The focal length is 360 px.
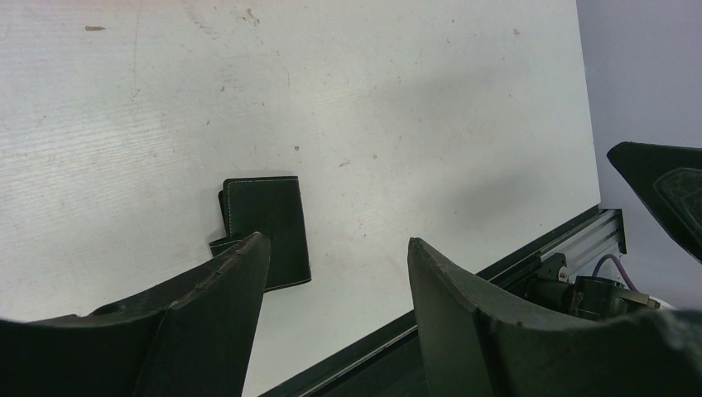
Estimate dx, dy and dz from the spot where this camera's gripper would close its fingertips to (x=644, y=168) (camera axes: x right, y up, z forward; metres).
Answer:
(0.187, 0.038, 0.068)

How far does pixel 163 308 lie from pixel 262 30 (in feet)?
1.067

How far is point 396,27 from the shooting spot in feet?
1.367

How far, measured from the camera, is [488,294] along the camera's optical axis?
3.41 inches

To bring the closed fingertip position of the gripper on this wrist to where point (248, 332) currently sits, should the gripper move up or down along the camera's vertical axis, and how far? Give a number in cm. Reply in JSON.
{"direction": "down", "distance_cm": 2.9}

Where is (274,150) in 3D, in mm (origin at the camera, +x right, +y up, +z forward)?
(-72, 51, 347)

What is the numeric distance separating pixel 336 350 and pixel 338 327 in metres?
0.025

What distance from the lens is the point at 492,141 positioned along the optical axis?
1.667 ft

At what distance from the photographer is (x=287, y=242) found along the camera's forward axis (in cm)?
33.6

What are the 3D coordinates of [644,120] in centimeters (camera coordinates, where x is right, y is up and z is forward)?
(51.1, 14.3, 61.2)

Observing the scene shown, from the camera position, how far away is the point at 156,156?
0.973 feet

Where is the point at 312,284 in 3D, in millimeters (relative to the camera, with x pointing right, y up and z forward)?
(-38, -84, 371)

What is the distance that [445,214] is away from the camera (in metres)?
0.464

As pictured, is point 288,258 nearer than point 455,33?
Yes

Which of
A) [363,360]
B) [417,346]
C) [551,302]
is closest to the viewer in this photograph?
[363,360]

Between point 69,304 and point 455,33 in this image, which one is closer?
point 69,304

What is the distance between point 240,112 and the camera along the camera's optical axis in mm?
330

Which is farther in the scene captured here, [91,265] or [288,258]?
[288,258]

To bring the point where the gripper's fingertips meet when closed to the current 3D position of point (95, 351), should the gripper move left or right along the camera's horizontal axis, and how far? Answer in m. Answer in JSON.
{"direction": "left", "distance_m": 0.031}

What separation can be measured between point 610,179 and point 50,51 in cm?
82.7

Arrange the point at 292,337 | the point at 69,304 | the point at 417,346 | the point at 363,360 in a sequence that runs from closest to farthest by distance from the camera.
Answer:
the point at 69,304, the point at 292,337, the point at 363,360, the point at 417,346

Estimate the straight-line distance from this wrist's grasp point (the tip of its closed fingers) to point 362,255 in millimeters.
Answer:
257

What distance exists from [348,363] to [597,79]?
657 mm

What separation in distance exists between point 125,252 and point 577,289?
514 millimetres

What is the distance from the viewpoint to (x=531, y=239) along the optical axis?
22.09 inches

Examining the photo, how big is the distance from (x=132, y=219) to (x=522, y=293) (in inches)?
20.51

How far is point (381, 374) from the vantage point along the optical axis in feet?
1.369
